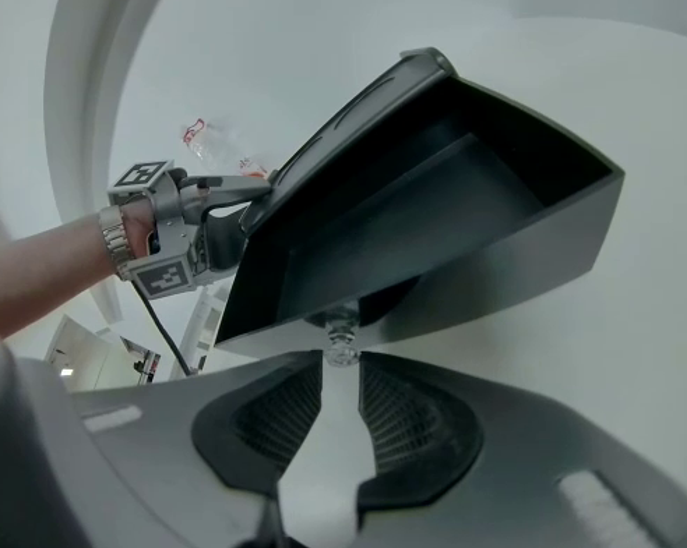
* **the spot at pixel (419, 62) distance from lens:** 0.12 m
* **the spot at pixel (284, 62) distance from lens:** 0.29 m
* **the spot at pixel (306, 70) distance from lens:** 0.30 m
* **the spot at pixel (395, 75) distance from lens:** 0.14 m
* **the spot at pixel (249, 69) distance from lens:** 0.29 m
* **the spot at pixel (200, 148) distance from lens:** 0.38 m
